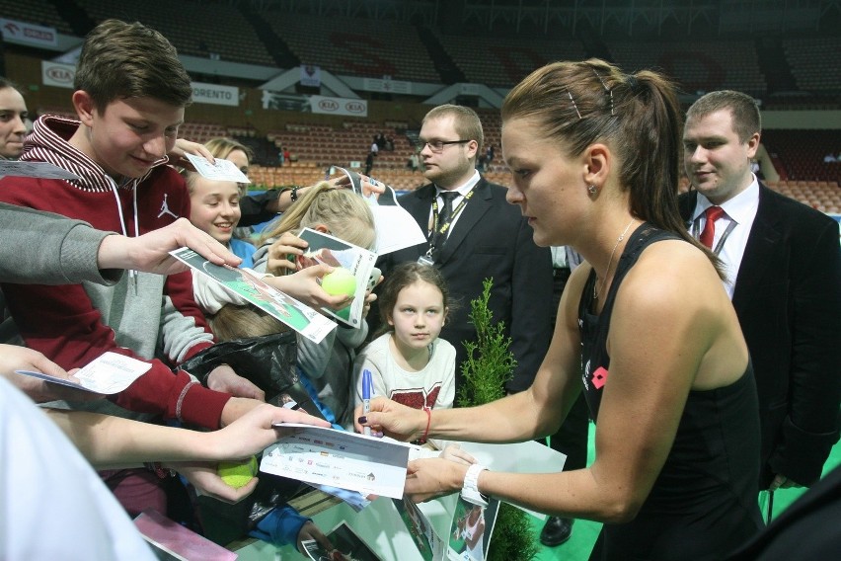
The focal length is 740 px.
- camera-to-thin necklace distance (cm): 103.6
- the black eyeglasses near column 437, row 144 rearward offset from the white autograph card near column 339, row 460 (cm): 112.5
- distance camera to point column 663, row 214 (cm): 102.4
